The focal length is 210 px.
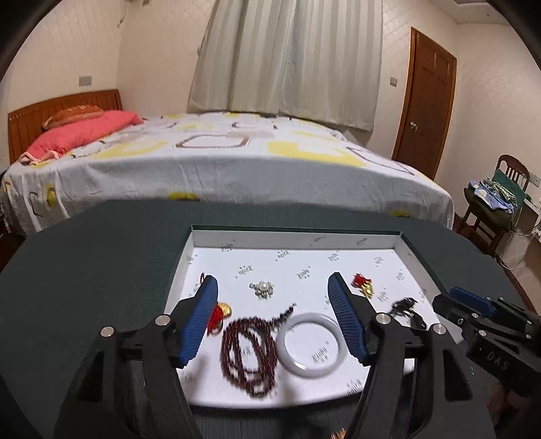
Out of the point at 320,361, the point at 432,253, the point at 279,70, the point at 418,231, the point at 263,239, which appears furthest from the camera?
the point at 279,70

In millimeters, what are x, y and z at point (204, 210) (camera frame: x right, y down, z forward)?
(-137, -31, 397)

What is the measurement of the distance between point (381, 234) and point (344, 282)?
23.9cm

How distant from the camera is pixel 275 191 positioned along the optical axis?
0.457 meters

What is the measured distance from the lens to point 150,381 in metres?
0.041

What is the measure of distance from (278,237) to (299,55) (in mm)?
1755

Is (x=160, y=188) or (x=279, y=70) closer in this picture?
(x=160, y=188)

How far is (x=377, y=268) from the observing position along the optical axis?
0.898ft

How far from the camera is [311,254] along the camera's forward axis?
0.286 meters

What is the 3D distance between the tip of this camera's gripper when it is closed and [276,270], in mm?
126

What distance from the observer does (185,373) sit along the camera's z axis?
0.439ft

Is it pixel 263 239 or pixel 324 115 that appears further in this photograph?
pixel 324 115

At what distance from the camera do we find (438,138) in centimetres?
169.1

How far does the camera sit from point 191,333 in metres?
0.073

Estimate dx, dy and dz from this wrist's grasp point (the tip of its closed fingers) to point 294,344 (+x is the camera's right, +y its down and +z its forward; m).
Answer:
(0.020, 0.077, 0.043)

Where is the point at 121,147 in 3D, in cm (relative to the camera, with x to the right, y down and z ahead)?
(-51.6, -26.9, 52.8)

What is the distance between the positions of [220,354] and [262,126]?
100.1 cm

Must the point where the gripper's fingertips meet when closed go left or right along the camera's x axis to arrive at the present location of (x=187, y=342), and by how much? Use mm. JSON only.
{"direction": "left", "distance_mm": 33}

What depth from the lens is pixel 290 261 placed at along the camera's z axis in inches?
10.72

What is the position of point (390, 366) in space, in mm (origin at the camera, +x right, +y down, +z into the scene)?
(38, 45, 48)

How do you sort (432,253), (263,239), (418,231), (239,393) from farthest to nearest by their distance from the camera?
(418,231) → (432,253) → (263,239) → (239,393)

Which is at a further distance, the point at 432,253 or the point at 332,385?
the point at 432,253

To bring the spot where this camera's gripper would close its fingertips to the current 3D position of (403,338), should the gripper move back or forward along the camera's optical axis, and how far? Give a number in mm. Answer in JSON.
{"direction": "back", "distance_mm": 72}

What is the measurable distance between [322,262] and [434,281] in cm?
17.0

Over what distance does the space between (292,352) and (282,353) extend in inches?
0.56

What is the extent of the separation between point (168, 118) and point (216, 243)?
159.6cm

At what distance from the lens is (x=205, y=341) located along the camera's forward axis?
0.544ft
